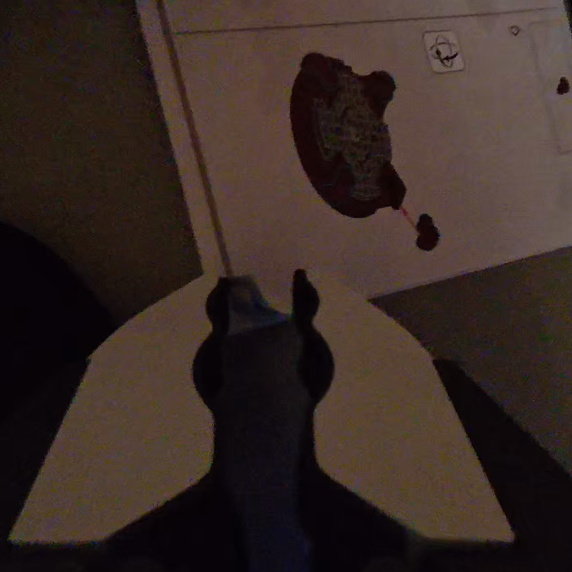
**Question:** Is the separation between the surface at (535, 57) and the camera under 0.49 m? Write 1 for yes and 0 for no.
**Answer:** 1

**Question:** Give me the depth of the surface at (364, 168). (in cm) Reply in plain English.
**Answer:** Seen from the camera, the surface at (364, 168) lies at a depth of 17.2 cm.

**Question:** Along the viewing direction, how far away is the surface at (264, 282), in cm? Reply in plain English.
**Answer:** From the lens, the surface at (264, 282) is about 15.5 cm away.

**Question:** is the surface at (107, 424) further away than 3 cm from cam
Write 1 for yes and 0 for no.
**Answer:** 1

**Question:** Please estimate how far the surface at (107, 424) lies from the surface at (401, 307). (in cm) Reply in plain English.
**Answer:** In the real scene, the surface at (107, 424) and the surface at (401, 307) are separated by 11.8 cm, point to point.

